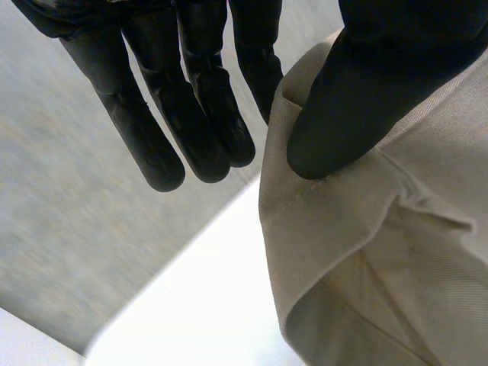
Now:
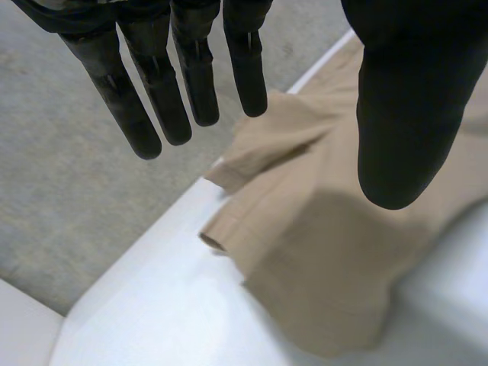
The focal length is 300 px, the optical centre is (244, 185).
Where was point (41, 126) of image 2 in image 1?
[72, 180]
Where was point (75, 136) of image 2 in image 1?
[102, 189]
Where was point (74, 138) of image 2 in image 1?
[100, 191]
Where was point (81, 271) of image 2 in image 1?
[98, 311]
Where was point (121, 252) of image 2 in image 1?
[136, 292]
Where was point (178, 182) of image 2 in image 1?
[190, 228]
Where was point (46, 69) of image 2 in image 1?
[80, 131]
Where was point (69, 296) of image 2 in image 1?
[86, 335]
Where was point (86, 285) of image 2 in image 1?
[102, 323]
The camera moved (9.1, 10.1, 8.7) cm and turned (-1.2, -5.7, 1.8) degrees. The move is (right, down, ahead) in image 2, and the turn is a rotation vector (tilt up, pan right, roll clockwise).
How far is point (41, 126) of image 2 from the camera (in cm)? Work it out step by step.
Match in image 1: (72, 180)
Lens distortion: small
With the camera's turn undone = (72, 180) rotated by (1.2, 5.7, -1.8) degrees = (109, 179)
Shift in x = 109 − 41 = 68 px
Pixels from centre = 109 − 244 = -135 px
Depth = (focal length × move right − pixels from centre × move ahead) / shift = (300 × 9.1 − (-135) × 8.7) / 68 = (2730 − (-1174.5)) / 68 = 3904.5 / 68 = 57.4 cm
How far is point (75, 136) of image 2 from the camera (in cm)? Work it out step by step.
Match in image 1: (102, 189)
Lens distortion: small
With the camera's turn undone = (102, 189) rotated by (1.2, 5.7, -1.8) degrees = (137, 186)
Shift in x = 137 − 75 = 62 px
Pixels from centre = 137 − 244 = -107 px
Depth = (focal length × move right − pixels from centre × move ahead) / shift = (300 × 9.1 − (-107) × 8.7) / 62 = (2730 − (-930.9)) / 62 = 3660.9 / 62 = 59.0 cm
